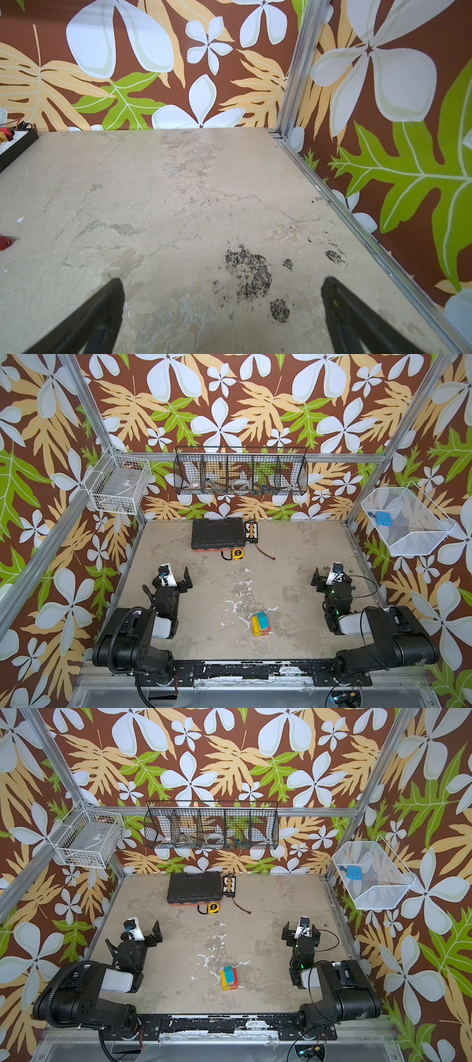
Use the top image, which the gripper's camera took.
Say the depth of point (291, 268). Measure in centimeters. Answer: 22.6
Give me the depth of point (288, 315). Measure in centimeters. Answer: 19.0
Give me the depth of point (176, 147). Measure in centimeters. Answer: 38.6
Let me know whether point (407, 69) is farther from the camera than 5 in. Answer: yes
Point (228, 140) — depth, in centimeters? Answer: 43.1
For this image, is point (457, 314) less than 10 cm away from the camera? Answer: no
